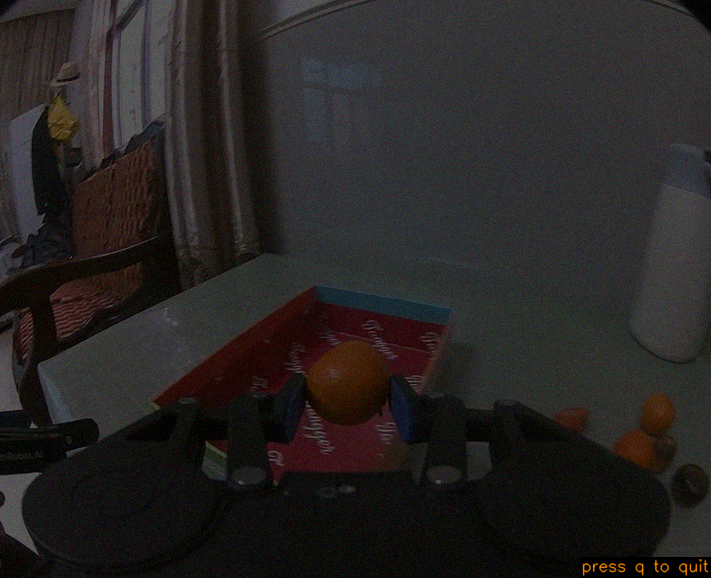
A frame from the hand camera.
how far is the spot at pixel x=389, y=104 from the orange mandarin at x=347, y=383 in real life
51.9 cm.
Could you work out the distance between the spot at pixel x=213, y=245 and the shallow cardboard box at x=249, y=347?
49.1 cm.
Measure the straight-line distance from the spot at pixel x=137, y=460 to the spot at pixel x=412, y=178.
54.3 cm.
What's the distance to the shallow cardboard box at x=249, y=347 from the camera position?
29.7 cm.
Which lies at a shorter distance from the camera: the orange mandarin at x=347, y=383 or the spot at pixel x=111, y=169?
The orange mandarin at x=347, y=383.
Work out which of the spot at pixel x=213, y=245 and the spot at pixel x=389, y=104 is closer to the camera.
The spot at pixel x=389, y=104.
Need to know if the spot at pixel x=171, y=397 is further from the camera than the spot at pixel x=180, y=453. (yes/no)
Yes.
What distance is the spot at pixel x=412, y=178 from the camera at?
51.6 cm.
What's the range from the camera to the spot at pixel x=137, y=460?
5.3 cm.
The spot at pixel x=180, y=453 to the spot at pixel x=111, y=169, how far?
140.1 cm.
